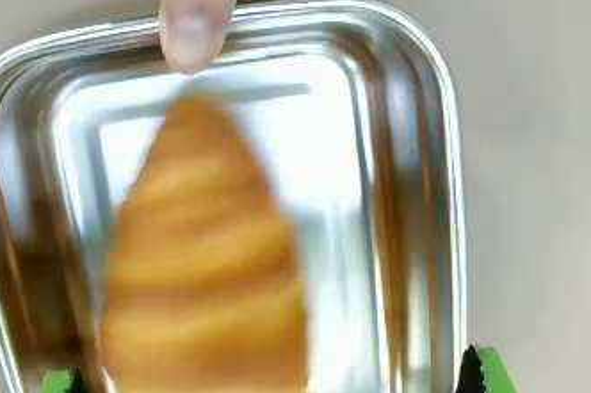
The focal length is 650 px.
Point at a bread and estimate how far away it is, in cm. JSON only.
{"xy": [205, 301], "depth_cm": 17.7}
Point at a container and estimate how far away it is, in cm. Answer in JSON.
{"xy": [335, 84], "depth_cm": 19.8}
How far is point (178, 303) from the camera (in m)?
0.177
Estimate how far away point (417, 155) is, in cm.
17.4
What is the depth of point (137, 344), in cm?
17.9
